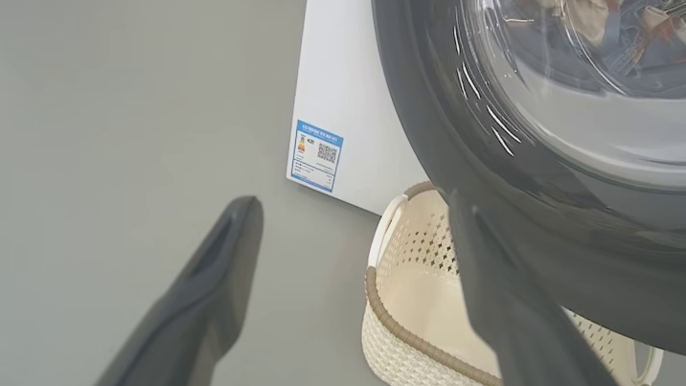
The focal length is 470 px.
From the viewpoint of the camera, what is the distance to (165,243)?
1.974 ft

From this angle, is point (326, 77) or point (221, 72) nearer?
point (326, 77)

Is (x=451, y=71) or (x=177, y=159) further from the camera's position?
(x=177, y=159)

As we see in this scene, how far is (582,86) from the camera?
0.45 m

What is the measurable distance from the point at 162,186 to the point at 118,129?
137 mm

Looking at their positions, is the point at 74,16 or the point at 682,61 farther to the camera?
the point at 74,16

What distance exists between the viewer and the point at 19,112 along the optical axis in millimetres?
705

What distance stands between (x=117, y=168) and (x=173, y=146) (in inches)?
3.26

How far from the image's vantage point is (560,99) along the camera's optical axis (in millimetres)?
465

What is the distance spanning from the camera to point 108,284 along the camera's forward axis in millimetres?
557

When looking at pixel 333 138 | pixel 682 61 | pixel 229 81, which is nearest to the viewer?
pixel 682 61

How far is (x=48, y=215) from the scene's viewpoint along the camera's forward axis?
23.71 inches

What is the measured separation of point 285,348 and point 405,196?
21.0 cm

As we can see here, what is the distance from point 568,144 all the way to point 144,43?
74.9 centimetres

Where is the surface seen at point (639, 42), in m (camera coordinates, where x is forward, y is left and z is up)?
(0.428, -0.294, 0.146)

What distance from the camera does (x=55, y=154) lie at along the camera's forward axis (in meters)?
0.66

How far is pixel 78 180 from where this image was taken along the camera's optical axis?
0.64m

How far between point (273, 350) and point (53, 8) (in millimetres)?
799

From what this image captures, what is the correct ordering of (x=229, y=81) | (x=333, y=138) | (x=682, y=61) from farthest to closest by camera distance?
(x=229, y=81) > (x=333, y=138) > (x=682, y=61)

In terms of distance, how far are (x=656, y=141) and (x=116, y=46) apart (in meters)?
0.85

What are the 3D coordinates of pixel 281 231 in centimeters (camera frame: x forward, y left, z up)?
(64.1, 8.0, -5.0)

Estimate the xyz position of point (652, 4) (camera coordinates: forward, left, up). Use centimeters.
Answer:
(41.7, -30.4, 18.2)

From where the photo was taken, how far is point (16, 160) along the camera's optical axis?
0.65 meters
